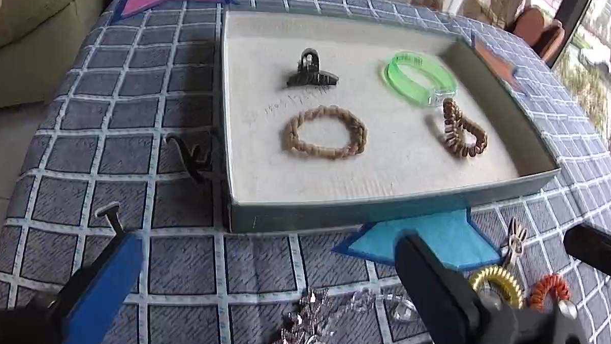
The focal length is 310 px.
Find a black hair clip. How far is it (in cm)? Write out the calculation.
Location: (308, 75)
Edges: (312, 48), (312, 85)
Size in the image = 85 - 48 = 37 px
Actual size ~ 3.3 cm
Distance = focal length * actual size / size in the image = 310 * 3.3 / 37 = 27.6 cm
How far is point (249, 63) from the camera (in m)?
0.28
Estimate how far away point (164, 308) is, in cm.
14.7
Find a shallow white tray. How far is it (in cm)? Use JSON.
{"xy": [404, 174], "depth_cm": 21.9}
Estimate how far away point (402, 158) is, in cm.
22.8
